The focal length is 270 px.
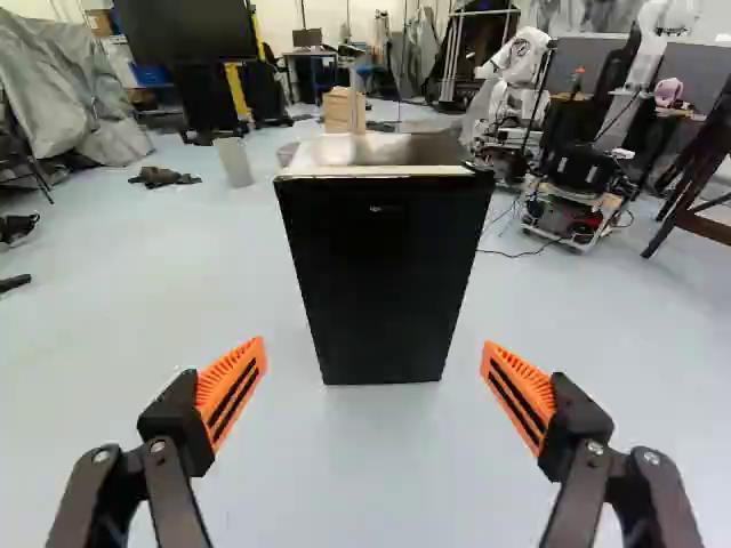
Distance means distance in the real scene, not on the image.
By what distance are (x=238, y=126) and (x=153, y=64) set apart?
1.11m

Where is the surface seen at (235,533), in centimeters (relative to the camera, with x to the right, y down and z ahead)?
(-38.2, 66.9, 71.6)

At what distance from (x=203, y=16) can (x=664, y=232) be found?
472.6cm

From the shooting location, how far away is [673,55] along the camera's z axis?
2.10 meters

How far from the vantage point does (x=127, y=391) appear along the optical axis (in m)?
1.03

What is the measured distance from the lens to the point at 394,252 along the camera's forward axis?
26.47 inches

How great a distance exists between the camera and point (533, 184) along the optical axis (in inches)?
68.64

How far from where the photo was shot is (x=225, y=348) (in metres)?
1.19

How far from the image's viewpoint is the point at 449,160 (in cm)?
66.6

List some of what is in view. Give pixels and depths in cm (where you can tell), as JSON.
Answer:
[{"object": "fridge", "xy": [385, 268], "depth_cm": 70.5}, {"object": "wooden box", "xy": [344, 111]}, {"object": "grey bin", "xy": [234, 163], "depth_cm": 248.5}]

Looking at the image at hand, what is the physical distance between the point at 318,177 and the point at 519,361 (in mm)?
544

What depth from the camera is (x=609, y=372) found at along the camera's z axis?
3.624 feet

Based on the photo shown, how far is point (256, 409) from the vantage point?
98.3cm

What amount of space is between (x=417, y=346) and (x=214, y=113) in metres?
4.71

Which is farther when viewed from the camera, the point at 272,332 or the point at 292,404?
the point at 272,332

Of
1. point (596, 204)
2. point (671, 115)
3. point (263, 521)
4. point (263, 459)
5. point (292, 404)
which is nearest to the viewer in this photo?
point (263, 521)

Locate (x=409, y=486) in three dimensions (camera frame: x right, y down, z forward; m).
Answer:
(0.093, 0.596, 0.800)

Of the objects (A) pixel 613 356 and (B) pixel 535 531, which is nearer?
(B) pixel 535 531
